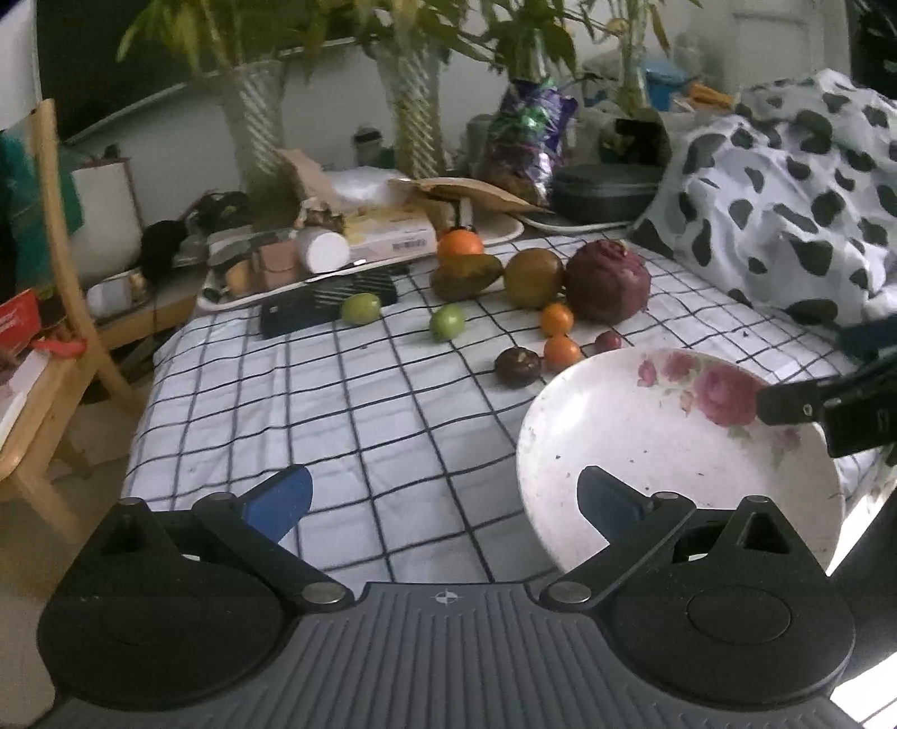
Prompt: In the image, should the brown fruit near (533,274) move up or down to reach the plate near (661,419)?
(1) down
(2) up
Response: 1

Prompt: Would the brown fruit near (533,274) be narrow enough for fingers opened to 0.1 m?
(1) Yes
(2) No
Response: 1

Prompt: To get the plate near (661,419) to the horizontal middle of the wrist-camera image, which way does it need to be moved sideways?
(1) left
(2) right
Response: 1

